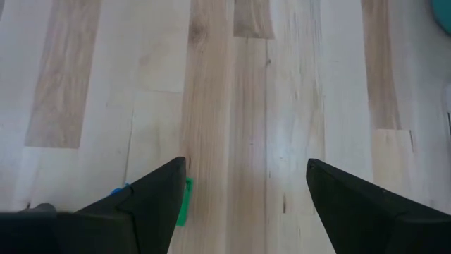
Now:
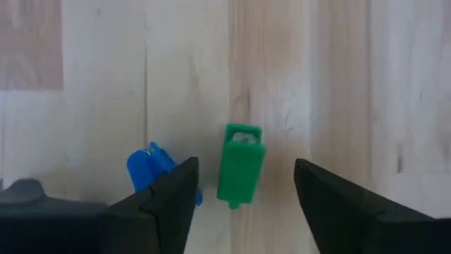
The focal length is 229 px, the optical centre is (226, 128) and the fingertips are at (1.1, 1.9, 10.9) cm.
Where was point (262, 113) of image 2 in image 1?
[197, 169]
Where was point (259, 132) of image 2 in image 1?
[191, 181]
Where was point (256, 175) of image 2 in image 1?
[186, 207]
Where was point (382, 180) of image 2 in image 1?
[273, 217]
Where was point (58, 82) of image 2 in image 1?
[76, 144]
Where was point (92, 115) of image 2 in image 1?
[93, 165]
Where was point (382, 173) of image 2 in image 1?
[273, 213]
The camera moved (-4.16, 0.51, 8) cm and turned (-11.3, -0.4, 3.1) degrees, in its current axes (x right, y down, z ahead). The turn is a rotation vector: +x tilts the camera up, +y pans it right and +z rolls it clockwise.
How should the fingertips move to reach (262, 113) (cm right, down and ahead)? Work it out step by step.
In image 1: (197, 169)
Lens distortion: small
Without the rotation = (197, 169) rotated by (11.3, 0.4, -3.1) degrees = (200, 125)
Parallax in x = 200 - 262 = -62 px
Pixels from centre = 200 - 226 = -26 px
Depth = (focal length × move right - pixels from centre × move ahead) / parallax = (229 × (-4.16) - (-26) × 8) / (-62) = (-952.64 - (-208)) / (-62) = -744.64 / (-62) = 12.0 cm
Right of the camera = (x - centre x) × depth / focal length = (262 - 226) × 12.0 / 229 = 1.9 cm
Down from the camera = (y - centre y) × depth / focal length = (113 - 128) × 12.0 / 229 = -0.8 cm
Offset = (right, down, depth) - fingertips = (1.9, -0.8, 12.0) - (1.1, 1.9, 10.9) = (0.8, -2.7, 1.1) cm
Is that point where the fingertips would close? no
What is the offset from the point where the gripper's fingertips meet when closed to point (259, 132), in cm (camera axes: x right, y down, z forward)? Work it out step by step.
In image 1: (191, 181)
Lens distortion: small
Without the rotation = (191, 181) rotated by (11.3, 0.4, -3.1) degrees = (195, 137)
Parallax in x = 195 - 259 = -64 px
Pixels from centre = 195 - 226 = -31 px
Depth = (focal length × move right - pixels from centre × move ahead) / parallax = (229 × (-4.16) - (-31) × 8) / (-64) = (-952.64 - (-248)) / (-64) = -704.64 / (-64) = 11.0 cm
Right of the camera = (x - centre x) × depth / focal length = (259 - 226) × 11.0 / 229 = 1.6 cm
Down from the camera = (y - centre y) × depth / focal length = (132 - 128) × 11.0 / 229 = 0.2 cm
Offset = (right, down, depth) - fingertips = (1.6, 0.2, 11.0) - (1.1, 1.9, 10.9) = (0.5, -1.7, 0.1) cm
Is that point where the fingertips would close? maybe
